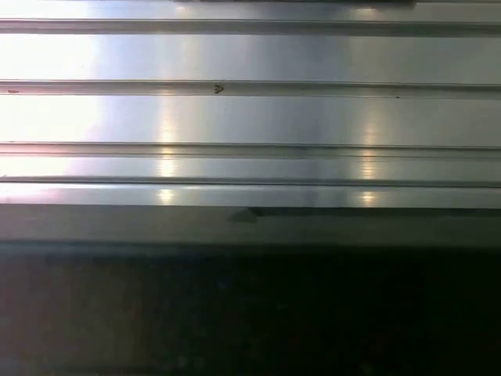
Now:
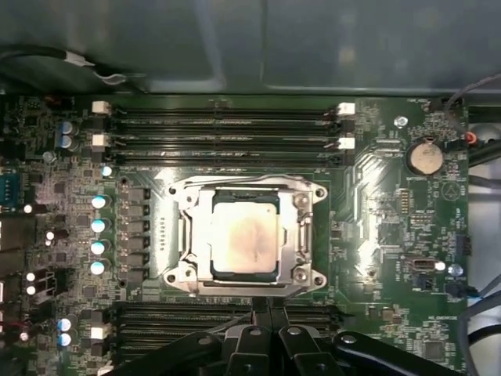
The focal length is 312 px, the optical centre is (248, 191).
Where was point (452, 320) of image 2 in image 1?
out of view
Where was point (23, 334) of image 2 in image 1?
out of view
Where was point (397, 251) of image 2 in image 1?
out of view
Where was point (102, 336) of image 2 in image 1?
out of view
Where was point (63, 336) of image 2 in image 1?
out of view
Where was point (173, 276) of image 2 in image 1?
out of view
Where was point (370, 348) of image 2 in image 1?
on the gripper
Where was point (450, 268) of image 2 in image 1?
out of view
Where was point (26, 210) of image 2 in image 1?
out of view
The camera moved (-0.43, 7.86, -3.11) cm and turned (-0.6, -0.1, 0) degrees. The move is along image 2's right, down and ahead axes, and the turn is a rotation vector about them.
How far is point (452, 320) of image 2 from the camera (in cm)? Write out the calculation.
Same point in image 1: out of view, so can't triangulate
Depth by eye ≈ 19.6 cm
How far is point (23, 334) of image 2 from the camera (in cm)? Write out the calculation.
Same point in image 1: out of view, so can't triangulate
Depth by eye ≈ 18.7 cm
